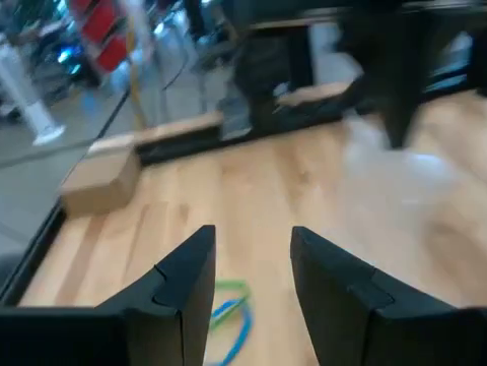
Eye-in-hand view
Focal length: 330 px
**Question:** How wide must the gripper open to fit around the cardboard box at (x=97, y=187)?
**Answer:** 12.7 centimetres

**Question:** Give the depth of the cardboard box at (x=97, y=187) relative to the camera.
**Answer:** 50.8 centimetres

